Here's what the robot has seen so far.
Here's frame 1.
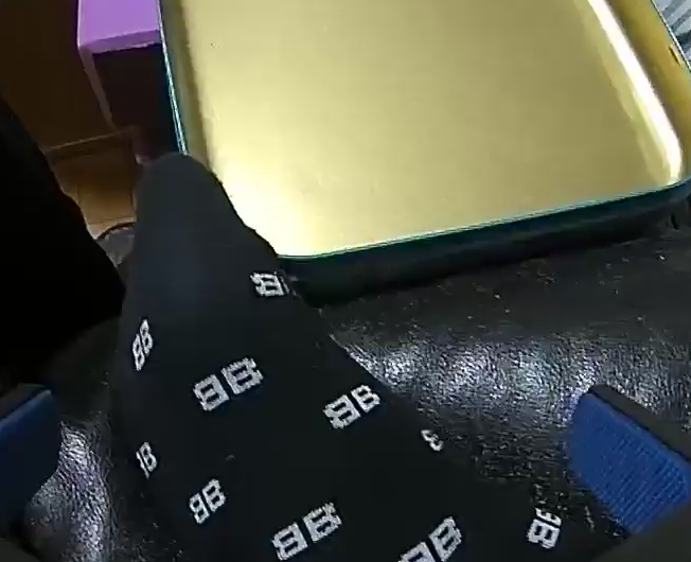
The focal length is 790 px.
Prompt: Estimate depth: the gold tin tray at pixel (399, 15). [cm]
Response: 33.4 centimetres, roughly.

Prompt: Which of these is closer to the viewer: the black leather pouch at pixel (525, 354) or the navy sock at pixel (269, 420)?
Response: The closer one is the navy sock.

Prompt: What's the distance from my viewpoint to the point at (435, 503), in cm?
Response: 18.7 centimetres, roughly.

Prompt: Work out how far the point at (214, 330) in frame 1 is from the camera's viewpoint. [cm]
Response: I'd say 19.6 centimetres.

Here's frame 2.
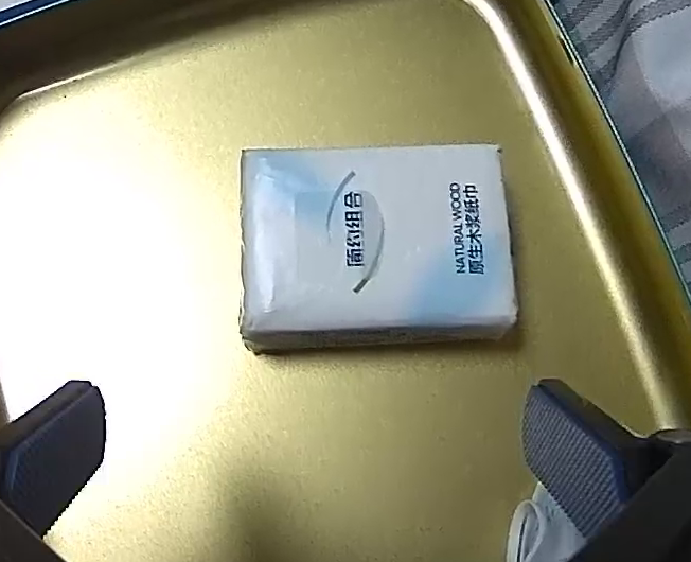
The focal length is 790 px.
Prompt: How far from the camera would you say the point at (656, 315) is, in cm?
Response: 22.3 centimetres from the camera.

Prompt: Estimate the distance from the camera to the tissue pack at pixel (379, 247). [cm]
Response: Approximately 20.6 centimetres.

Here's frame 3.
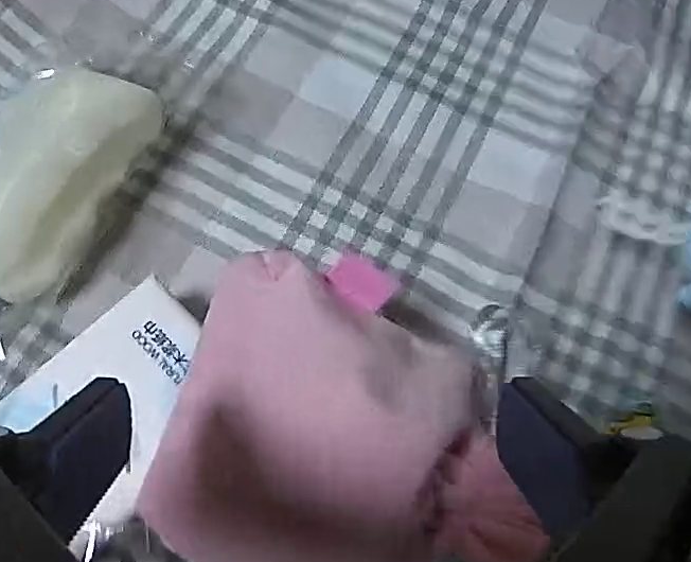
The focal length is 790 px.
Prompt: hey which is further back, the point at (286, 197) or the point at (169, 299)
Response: The point at (286, 197).

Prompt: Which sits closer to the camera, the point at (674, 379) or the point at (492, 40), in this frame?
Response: The point at (674, 379) sits closer.

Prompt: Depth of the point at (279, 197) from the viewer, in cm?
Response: Depth: 27.1 centimetres.

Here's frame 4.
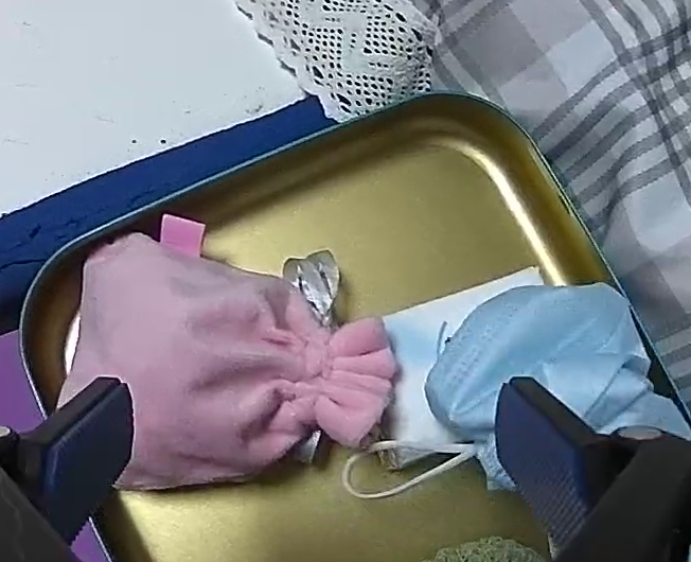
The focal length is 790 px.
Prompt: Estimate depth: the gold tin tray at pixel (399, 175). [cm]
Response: Roughly 31.3 centimetres.

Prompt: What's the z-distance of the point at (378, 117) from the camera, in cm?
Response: That's 29.1 centimetres.

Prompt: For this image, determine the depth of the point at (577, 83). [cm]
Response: Its depth is about 28.0 centimetres.

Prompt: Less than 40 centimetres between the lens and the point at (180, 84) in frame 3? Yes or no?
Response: Yes.

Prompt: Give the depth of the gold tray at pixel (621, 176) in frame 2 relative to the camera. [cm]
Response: I'd estimate 21.8 centimetres.

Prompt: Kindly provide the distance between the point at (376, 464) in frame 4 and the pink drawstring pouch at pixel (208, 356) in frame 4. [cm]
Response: About 8.8 centimetres apart.

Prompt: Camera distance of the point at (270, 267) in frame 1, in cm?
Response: 20.4 centimetres.

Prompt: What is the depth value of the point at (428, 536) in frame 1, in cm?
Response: 18.2 centimetres, roughly.

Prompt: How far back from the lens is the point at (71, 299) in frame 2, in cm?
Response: Looks like 23.0 centimetres.

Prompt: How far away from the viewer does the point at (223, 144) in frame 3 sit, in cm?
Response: 27.8 centimetres from the camera.

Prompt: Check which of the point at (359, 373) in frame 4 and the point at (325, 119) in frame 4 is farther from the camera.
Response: The point at (325, 119) in frame 4 is the farther one.

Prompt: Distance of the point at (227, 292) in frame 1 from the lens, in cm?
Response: Looks like 19.7 centimetres.

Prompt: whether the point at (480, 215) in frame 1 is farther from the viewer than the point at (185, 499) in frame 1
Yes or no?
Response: Yes.

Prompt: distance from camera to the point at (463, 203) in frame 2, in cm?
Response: That's 20.9 centimetres.

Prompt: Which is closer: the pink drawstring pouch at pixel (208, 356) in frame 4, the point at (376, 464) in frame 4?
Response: The nearer one is the pink drawstring pouch at pixel (208, 356) in frame 4.

